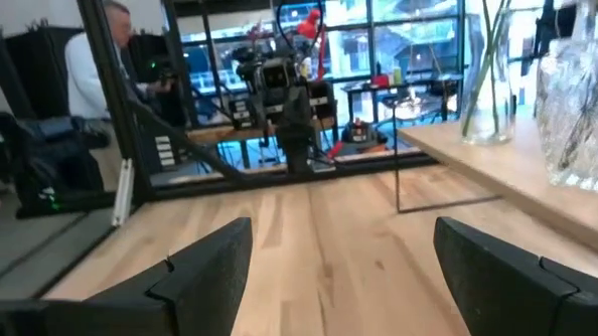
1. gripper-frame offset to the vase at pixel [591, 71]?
6.4 inches to the right / 1.9 inches up / 4.8 inches forward
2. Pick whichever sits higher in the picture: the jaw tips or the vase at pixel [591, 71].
the vase at pixel [591, 71]
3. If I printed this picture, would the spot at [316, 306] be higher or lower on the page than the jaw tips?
lower
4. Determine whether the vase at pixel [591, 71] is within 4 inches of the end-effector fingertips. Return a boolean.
false
